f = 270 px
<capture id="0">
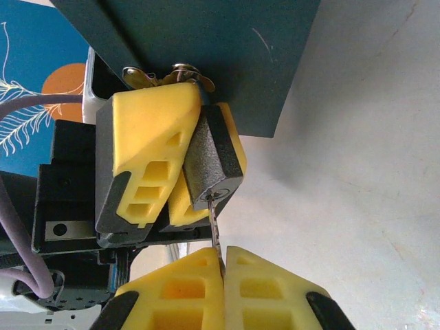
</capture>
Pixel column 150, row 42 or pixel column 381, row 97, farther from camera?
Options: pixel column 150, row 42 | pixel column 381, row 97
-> pixel column 381, row 97
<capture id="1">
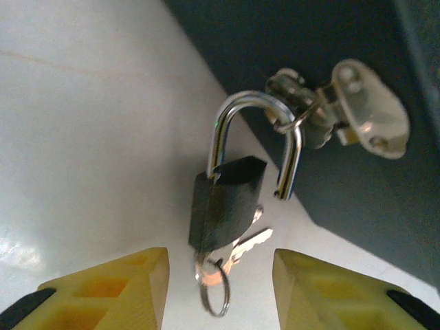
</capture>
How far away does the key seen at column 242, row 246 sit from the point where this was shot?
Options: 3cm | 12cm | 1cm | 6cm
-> 12cm
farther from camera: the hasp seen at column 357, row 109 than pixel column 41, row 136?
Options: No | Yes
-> No
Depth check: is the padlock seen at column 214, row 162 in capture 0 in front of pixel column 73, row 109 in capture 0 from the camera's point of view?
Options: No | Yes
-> Yes
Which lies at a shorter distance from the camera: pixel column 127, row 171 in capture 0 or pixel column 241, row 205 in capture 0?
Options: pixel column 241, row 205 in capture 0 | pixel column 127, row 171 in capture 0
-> pixel column 127, row 171 in capture 0
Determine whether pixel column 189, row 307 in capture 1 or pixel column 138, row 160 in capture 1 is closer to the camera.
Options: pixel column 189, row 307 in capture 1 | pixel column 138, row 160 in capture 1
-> pixel column 138, row 160 in capture 1
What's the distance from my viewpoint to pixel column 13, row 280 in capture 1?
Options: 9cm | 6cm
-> 9cm
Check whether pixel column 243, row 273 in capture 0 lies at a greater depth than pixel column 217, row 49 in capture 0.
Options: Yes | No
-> No
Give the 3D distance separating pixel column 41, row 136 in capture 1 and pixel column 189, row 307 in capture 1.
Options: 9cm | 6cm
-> 9cm
